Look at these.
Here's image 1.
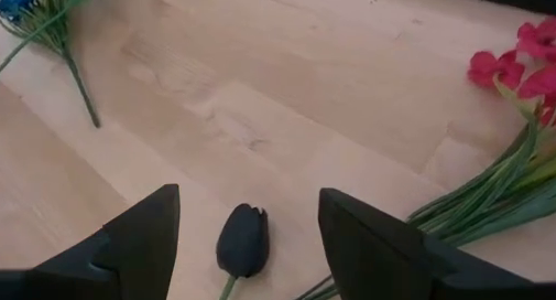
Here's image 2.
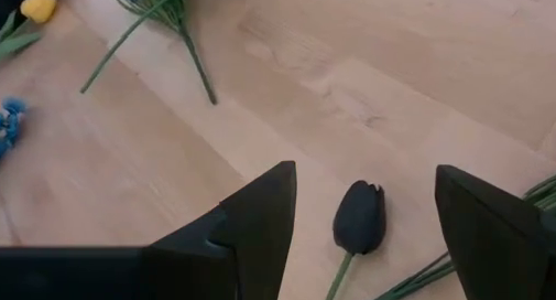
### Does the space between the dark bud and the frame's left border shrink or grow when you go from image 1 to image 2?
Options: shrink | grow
grow

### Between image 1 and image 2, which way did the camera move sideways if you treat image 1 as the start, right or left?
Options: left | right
left

